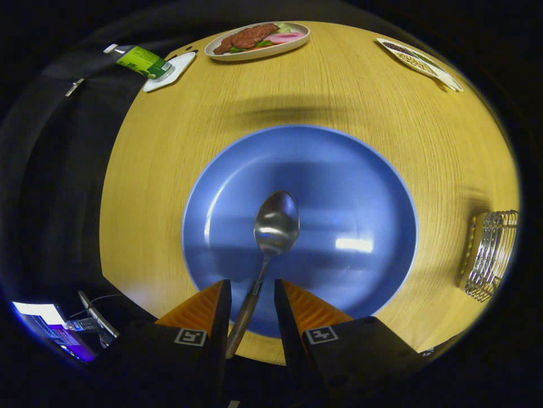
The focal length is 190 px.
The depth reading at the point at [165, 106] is 25.4 centimeters.
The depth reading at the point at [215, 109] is 21.5 centimeters.
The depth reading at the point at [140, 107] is 28.8 centimeters.
